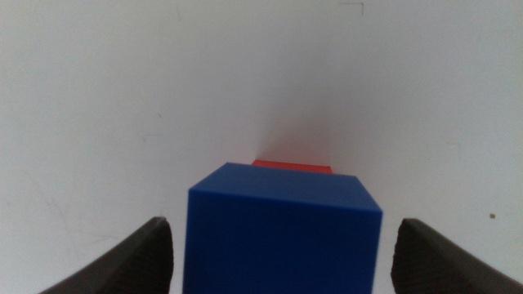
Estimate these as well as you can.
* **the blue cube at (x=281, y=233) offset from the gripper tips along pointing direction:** 0.7 in
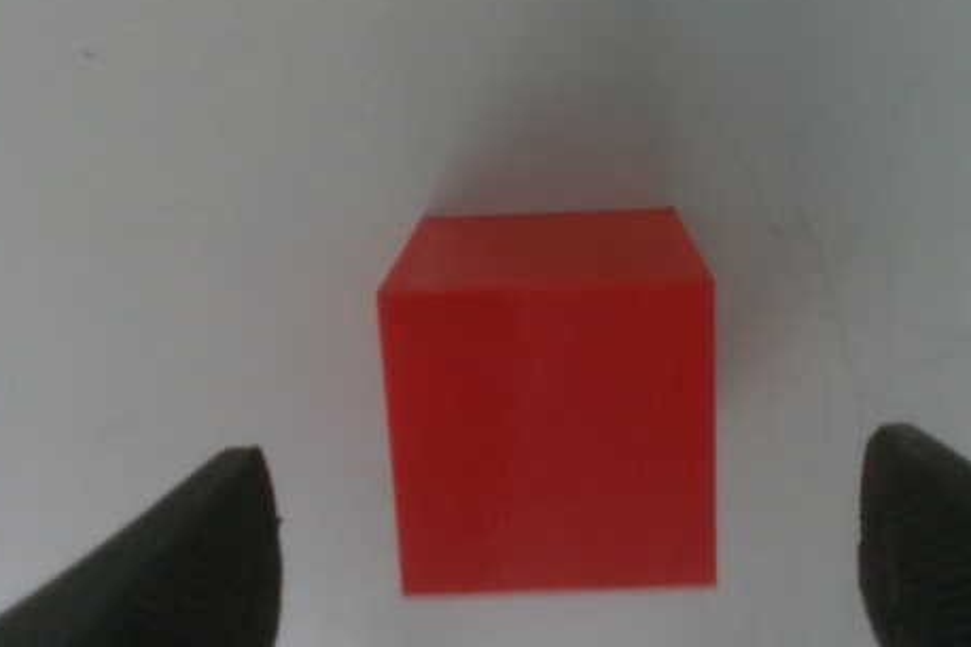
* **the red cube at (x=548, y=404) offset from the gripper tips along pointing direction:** 1.0 in
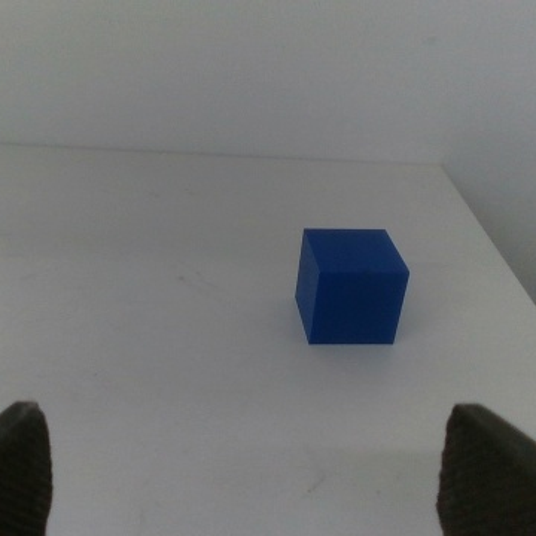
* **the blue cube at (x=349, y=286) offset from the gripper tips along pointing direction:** 10.0 in
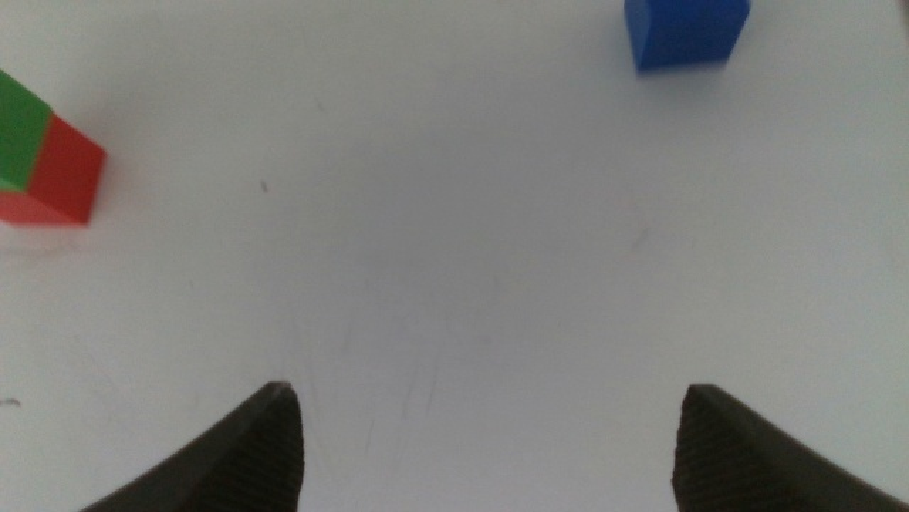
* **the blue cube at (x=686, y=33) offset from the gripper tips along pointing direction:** 10.2 in
